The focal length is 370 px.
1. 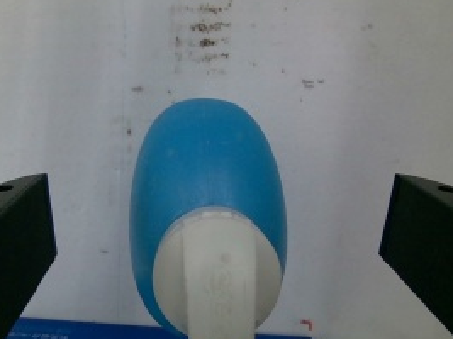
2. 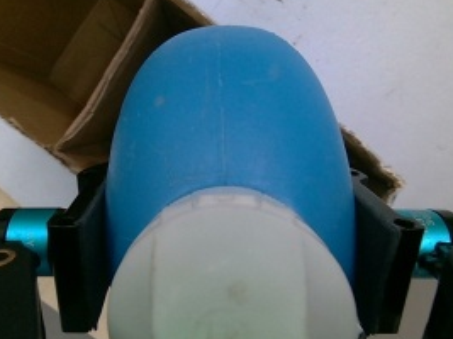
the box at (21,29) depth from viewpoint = 252 mm
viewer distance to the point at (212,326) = 53 mm
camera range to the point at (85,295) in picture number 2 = 78 mm
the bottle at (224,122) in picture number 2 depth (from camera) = 81 mm
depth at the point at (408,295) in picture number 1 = 306 mm
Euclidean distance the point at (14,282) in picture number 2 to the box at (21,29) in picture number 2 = 254 mm
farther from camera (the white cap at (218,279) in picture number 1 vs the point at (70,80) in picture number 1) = the point at (70,80) in picture number 1
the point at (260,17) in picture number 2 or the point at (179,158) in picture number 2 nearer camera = the point at (179,158) in picture number 2
